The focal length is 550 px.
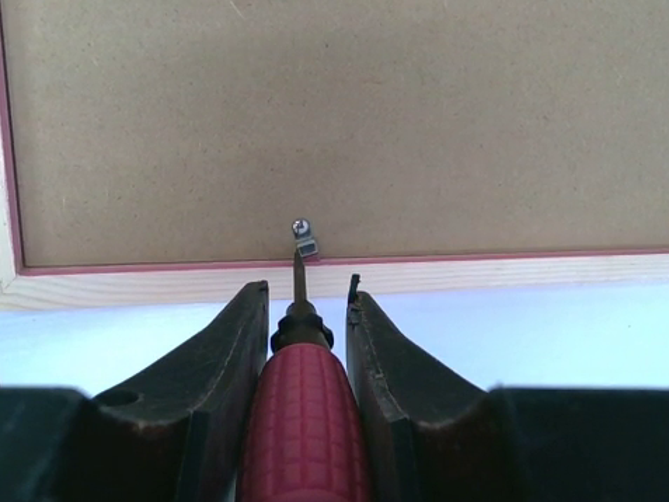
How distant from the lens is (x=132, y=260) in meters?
0.214

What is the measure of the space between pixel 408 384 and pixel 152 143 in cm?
15.6

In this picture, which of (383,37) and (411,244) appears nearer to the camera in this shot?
(383,37)

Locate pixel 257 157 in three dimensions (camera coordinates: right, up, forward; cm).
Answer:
(-3.0, 3.7, 21.4)

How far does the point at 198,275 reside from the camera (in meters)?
0.221

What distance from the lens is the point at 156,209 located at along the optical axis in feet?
0.690

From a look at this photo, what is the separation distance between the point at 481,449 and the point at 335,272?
7.55 inches

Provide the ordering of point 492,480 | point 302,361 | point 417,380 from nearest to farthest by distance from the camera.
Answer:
point 492,480 < point 417,380 < point 302,361

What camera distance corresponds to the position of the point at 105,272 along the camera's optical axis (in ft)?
0.691

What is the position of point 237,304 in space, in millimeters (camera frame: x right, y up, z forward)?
(-23, -12, 128)

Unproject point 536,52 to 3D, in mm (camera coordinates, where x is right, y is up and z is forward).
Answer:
(85, 84, 231)

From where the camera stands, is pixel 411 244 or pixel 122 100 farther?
pixel 411 244

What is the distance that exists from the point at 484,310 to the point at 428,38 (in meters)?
0.129

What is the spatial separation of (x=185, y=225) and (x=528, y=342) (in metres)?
0.180

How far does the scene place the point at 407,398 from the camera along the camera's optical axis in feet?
0.250

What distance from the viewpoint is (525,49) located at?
22.9 cm

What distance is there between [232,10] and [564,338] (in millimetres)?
224

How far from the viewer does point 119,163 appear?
0.202 m

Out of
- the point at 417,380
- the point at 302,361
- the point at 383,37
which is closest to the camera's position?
the point at 417,380

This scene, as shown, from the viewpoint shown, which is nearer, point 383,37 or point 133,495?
point 133,495

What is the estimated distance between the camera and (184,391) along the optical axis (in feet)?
0.256

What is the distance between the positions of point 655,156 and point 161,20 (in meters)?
0.228

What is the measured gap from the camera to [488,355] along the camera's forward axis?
0.913 feet
